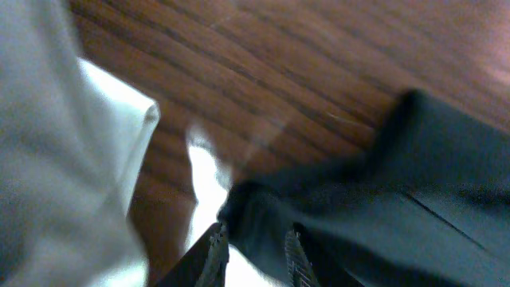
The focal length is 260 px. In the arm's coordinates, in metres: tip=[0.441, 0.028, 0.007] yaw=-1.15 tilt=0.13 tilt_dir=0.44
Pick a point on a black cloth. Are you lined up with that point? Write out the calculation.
Black cloth: pixel (399, 208)
Going straight down, the gripper lands at: (255, 211)
Offset right in the picture ≈ 0.061 m
Offset up in the picture ≈ 0.003 m
Picture right, in the arm's axes = (cos(yaw), sin(yaw)) = (cos(-1.15), sin(-1.15)) = (0.408, -0.913)
Picture up, in the arm's axes = (-sin(yaw), cos(yaw)) = (0.913, 0.408)
Move = offset right × picture right + offset up × picture up = 0.061 × (0.408, -0.913) + 0.003 × (0.913, 0.408) = (0.028, -0.054) m
Goal = tip + move = (0.441, 0.028) + (0.028, -0.054) = (0.469, -0.026) m
Length of the move = √(0.028² + (-0.054)²) = 0.061 m
Lined up (within 0.02 m)? 0.061 ≥ 0.02, so no
